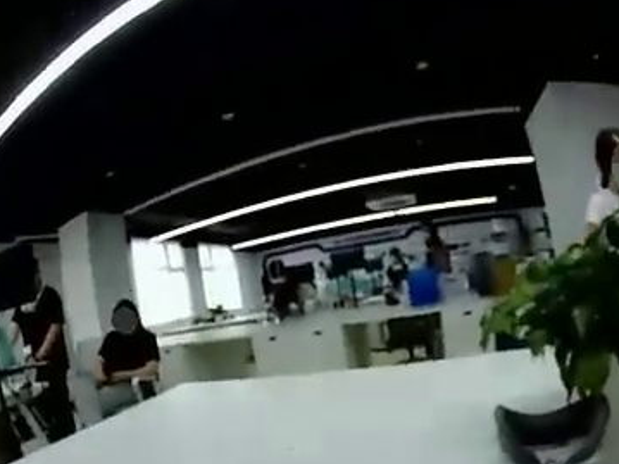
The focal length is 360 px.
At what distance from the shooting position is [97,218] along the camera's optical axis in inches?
150.43

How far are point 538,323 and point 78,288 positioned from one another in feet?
14.391

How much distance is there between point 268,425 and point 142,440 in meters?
0.310

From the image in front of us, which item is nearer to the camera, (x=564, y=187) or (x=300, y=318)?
(x=564, y=187)

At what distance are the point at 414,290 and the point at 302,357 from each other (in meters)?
1.183

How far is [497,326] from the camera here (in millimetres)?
524

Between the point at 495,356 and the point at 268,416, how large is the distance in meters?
0.701

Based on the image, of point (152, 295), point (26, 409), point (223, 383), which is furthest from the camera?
point (152, 295)

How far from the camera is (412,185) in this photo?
209.79 inches

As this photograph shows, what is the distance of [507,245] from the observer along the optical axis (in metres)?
5.035

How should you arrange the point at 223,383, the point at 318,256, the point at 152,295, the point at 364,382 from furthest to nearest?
the point at 318,256, the point at 152,295, the point at 223,383, the point at 364,382

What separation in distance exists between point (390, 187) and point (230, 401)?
4.779 metres

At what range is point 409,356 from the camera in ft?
11.716

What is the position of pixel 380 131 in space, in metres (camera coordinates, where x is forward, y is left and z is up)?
(3.652, -0.722, 1.063)

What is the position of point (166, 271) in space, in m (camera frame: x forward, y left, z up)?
(5.018, 2.085, -0.517)

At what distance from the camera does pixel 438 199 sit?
5.278 m

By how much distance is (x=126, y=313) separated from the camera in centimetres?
225.0

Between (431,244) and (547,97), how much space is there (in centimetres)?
204.3

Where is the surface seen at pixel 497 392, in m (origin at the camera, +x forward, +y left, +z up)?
(0.667, -0.421, -0.329)

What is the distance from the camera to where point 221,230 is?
17.786 feet

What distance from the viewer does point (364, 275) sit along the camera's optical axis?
17.668 feet

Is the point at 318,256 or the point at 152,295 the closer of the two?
the point at 152,295

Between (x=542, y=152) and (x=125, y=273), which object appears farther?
(x=125, y=273)
